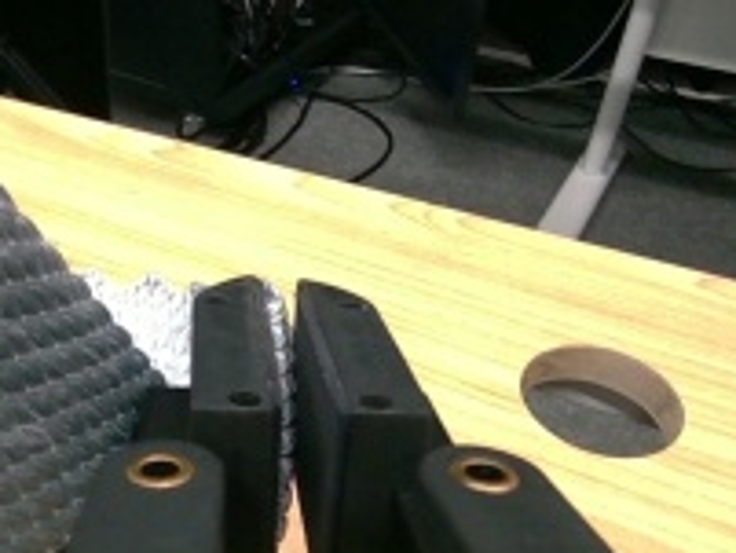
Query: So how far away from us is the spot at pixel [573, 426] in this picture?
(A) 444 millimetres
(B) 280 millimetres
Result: B
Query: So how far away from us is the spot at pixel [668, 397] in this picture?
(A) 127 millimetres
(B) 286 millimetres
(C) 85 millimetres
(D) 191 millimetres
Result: B
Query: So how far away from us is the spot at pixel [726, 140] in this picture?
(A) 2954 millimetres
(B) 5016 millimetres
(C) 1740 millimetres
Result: C
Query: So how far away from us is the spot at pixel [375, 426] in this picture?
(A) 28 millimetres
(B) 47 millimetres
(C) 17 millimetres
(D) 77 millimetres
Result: D
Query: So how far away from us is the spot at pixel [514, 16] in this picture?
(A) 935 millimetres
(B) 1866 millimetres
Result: B
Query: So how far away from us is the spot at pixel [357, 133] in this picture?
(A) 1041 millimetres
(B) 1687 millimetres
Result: B
